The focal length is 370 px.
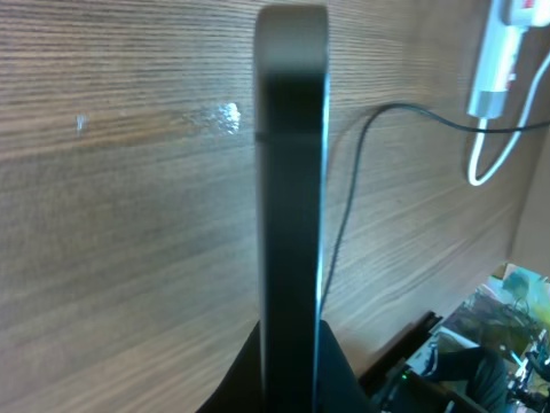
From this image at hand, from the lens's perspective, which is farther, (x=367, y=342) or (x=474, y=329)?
(x=474, y=329)

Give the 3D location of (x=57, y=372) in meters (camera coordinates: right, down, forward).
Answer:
(-0.116, 0.088, 0.201)

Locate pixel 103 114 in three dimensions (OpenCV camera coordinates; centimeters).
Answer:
(-8.0, -4.3, 17.7)

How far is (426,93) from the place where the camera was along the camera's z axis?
36.1 cm

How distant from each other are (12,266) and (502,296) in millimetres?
2675

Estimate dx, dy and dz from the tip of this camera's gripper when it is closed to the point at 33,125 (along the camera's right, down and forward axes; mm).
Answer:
(-106, -68, 66)

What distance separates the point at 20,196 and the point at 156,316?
0.105m

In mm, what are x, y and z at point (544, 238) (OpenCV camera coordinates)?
(589, 69, 775)

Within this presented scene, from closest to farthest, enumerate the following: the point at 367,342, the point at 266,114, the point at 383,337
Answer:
1. the point at 266,114
2. the point at 367,342
3. the point at 383,337

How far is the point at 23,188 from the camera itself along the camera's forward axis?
0.166m

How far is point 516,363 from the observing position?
6.228 ft

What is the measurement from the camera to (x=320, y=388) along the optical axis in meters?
0.062

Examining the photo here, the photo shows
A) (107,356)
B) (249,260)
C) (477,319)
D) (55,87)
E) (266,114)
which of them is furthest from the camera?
(477,319)

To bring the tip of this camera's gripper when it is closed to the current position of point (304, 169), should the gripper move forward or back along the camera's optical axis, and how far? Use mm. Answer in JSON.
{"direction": "back", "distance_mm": 43}

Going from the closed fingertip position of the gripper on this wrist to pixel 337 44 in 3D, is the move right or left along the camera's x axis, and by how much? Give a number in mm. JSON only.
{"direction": "right", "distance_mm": 41}

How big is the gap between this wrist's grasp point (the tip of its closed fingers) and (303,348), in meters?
0.037

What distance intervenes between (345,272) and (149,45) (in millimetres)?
266

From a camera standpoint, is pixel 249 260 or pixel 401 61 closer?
pixel 249 260

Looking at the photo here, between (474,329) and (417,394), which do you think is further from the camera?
(474,329)

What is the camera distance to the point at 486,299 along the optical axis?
7.633 ft

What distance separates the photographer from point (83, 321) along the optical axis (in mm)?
202

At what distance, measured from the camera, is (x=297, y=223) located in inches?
2.13

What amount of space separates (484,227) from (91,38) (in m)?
0.653

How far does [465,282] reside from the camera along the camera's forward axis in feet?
2.174

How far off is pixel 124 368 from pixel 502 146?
583 millimetres

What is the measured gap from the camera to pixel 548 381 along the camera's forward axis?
1917mm

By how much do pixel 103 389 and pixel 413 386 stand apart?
398 millimetres
